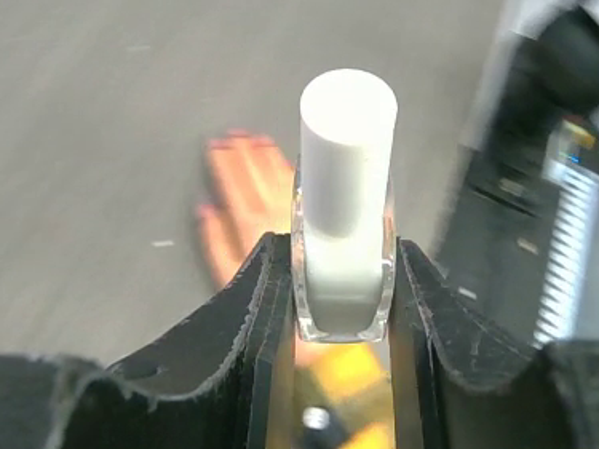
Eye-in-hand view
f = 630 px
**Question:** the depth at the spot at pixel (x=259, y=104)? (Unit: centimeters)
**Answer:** 52.3

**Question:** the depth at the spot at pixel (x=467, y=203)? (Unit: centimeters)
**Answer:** 52.8

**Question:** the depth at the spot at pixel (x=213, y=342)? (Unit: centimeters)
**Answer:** 8.7

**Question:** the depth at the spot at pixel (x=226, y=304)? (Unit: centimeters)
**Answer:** 10.2

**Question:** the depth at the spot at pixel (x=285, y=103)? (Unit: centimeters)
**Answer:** 52.9

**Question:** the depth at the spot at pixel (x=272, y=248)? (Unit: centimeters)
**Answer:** 13.5

